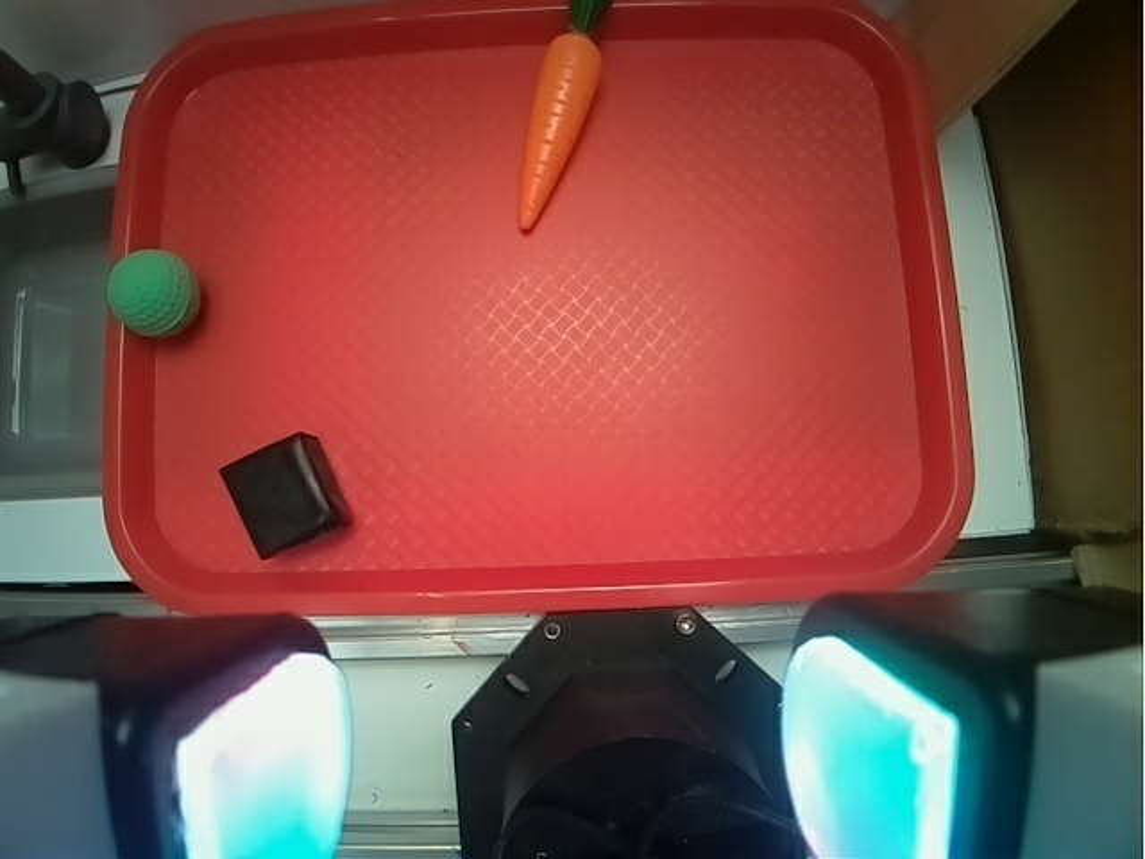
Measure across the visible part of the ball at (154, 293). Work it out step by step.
Physical span ≈ 4.2 cm
Endpoints: (108, 293), (199, 293)
Span in pixels = 199 − 108 = 91 px
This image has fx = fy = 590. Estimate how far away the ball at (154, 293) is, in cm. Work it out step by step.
Depth = focal length × physical span ÷ span in pixels = 590 × 4.2 ÷ 91 = 27.2 cm
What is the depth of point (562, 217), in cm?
29.1
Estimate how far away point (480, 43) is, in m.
0.296
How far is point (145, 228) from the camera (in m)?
0.292
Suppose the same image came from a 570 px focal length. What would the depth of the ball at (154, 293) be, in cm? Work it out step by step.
Depth = focal length × physical span ÷ span in pixels = 570 × 4.2 ÷ 91 = 26.3 cm
